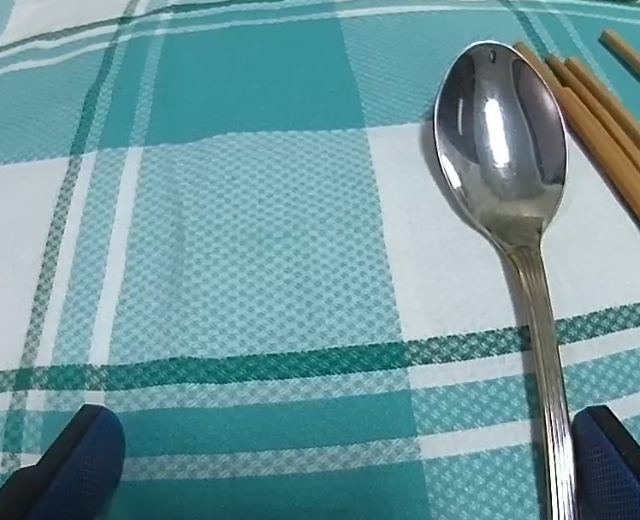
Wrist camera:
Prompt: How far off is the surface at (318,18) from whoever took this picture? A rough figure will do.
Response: That's 20cm.

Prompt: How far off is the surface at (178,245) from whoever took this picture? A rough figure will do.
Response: That's 14cm.

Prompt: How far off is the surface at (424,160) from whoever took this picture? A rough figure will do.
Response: That's 15cm.

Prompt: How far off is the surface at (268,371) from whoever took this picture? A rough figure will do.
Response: That's 12cm.

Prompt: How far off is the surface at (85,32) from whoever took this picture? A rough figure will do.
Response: That's 21cm.

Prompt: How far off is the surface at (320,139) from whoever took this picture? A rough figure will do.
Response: That's 16cm.

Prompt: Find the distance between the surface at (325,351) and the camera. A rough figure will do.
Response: It's about 12cm away.

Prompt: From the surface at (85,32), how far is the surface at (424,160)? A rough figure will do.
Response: Roughly 17cm.

